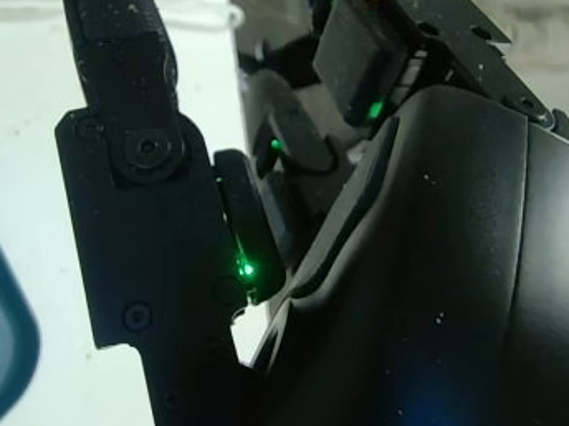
viewer distance to the point at (232, 373)	7.2 cm.
which farther the point at (144, 136) vs the point at (47, 340)	The point at (47, 340).
distance from camera to the point at (118, 109)	7.7 cm.
estimated depth of the point at (235, 136)	51.0 cm.
lens-to-point at (105, 302) distance	7.2 cm.
estimated 3D distance, the point at (232, 373) to the point at (47, 340)	27.9 cm.
camera range to the point at (5, 281)	26.8 cm.
